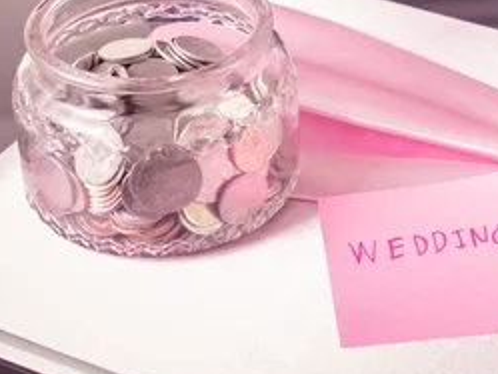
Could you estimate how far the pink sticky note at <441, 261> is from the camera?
Maybe 0.541 m.

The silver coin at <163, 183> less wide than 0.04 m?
yes

